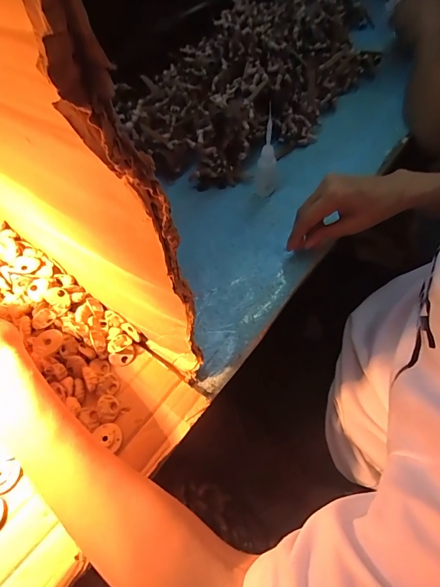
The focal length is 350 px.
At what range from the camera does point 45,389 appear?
0.820 feet

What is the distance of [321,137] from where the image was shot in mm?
555

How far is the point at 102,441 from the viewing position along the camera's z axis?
0.977ft

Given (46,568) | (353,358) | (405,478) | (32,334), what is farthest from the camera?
(353,358)

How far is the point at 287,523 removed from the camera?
1.609ft

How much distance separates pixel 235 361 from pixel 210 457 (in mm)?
242

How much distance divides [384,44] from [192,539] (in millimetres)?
937

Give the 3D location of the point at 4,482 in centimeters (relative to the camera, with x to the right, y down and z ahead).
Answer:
(-17.4, 15.2, 28.4)

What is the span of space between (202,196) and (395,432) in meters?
0.375

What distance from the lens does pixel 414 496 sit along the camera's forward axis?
167 millimetres

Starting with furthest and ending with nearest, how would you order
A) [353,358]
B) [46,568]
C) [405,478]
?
[353,358] > [46,568] > [405,478]

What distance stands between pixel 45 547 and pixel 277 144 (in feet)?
1.743

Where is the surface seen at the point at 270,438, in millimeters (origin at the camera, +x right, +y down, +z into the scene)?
(77, 222, 540)

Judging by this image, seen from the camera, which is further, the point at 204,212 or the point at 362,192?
the point at 204,212

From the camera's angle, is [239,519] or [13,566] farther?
[239,519]

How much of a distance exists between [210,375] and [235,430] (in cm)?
24.1

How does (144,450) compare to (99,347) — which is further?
(99,347)

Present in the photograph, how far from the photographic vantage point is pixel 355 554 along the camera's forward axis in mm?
161

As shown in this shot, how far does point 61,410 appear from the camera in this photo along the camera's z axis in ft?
0.805

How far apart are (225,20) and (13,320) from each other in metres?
0.535

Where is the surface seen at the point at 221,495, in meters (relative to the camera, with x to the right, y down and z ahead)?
(0.003, 0.282, 0.495)

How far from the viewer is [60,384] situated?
325 mm

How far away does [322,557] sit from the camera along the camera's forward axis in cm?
16.6
